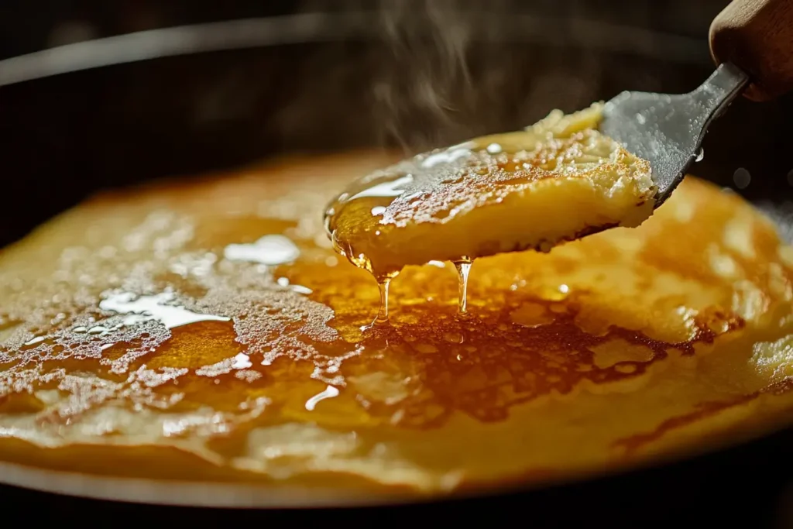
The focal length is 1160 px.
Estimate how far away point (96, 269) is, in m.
0.381
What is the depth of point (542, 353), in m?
0.323
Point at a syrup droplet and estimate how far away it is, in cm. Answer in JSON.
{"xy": [462, 283], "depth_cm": 33.2}
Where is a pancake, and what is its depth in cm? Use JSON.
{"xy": [492, 196], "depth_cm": 31.7}
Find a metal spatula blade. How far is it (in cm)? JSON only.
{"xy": [671, 125], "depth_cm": 34.4}
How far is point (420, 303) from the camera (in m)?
0.349
